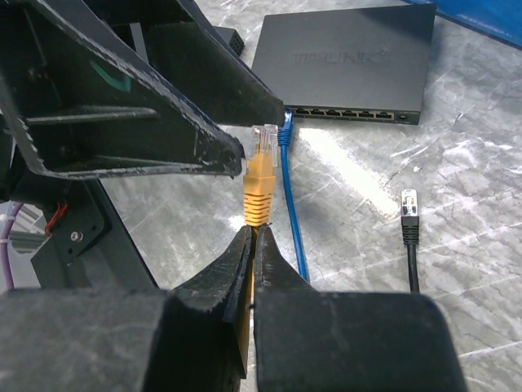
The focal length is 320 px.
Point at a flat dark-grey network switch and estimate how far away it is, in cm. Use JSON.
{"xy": [347, 53], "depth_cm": 28.3}
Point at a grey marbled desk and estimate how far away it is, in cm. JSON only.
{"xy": [457, 163], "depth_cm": 25.5}
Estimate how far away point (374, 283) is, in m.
0.255
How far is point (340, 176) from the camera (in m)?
0.285
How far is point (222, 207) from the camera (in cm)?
31.9
